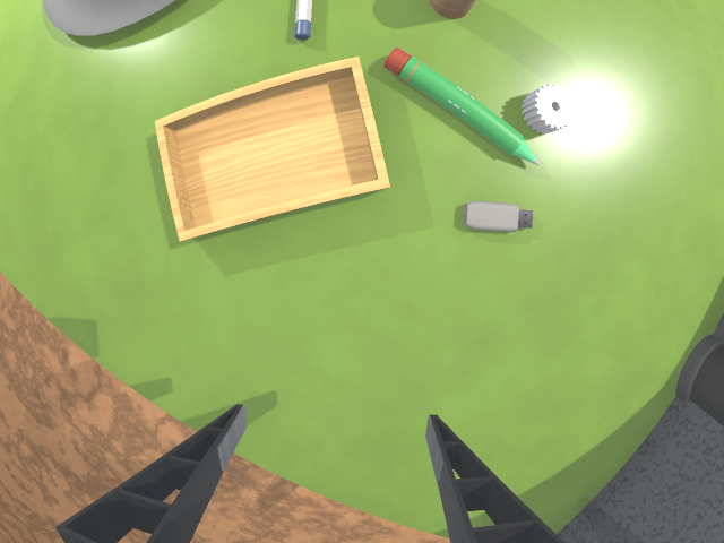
Judging from the image, how far is the USB stick at (496, 216) from the gear at (543, 111) (inches)? Number only. 3.1
What's the depth to the tray at (272, 148) (inches)? Number only. 8.7
Please give distance of the marker at (458, 103) from the tray at (272, 148). (in inches) Number only. 4.8
please estimate depth for the marker at (458, 103)
(in inches) Number only. 8.0
Tell me: the spot at (172, 255) or the gear at (543, 111), which is nearer the camera? gear at (543, 111)
i need the depth for the USB stick at (496, 216)
(in inches) Number only. 8.8
Give me the range from the camera to the spot at (472, 241). (in inches) Number only. 9.3
